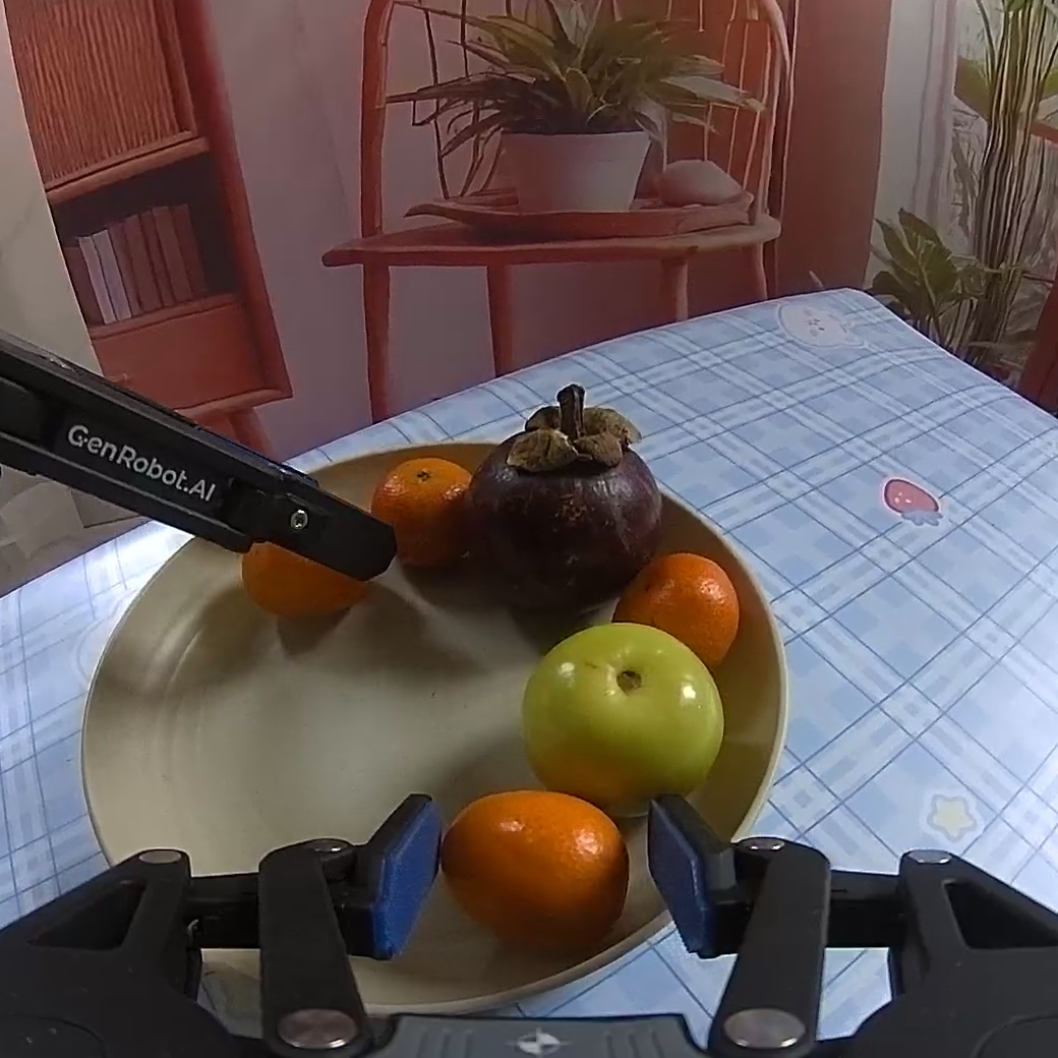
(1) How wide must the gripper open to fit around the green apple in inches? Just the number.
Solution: 1.7
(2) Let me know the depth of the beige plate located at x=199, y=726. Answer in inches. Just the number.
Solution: 8.0
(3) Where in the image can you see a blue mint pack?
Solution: can't see any blue mint pack
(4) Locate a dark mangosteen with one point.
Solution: x=566, y=518
